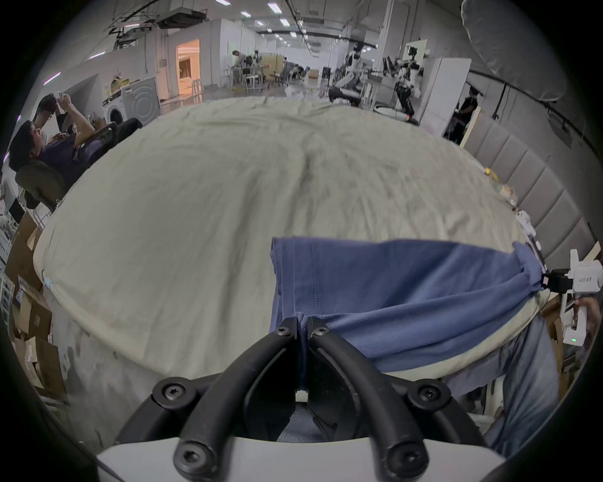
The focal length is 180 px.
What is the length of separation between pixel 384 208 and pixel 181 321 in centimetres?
29.2

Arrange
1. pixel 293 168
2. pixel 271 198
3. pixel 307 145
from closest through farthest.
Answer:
pixel 271 198 → pixel 293 168 → pixel 307 145

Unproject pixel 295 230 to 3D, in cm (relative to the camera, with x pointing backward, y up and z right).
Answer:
(-20.4, 1.3, -0.7)

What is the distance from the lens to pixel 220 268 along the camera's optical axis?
0.167 m

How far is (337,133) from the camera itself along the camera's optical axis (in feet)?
1.388

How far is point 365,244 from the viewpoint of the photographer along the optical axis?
0.187 m

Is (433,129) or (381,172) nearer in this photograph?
(381,172)

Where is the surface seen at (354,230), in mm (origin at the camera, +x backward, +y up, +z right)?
(-214, 14, 65)

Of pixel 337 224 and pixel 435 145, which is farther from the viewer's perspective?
pixel 435 145

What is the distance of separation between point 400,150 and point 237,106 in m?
0.657

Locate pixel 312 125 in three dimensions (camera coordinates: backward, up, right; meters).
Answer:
(-0.448, 0.338, 0.031)

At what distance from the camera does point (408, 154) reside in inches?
16.76

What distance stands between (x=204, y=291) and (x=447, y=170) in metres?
0.701

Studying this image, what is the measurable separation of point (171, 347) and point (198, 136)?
47.7cm

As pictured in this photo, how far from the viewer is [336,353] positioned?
0.223 feet

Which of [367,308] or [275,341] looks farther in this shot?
[367,308]

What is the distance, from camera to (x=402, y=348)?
115 mm

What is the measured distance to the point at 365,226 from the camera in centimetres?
22.1

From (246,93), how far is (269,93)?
24.97 inches

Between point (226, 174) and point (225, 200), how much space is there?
0.224 feet

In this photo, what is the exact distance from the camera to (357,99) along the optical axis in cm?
285.1

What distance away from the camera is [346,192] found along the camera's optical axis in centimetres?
26.0

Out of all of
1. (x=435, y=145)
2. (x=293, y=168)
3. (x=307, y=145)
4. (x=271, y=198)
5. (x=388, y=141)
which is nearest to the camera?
(x=271, y=198)
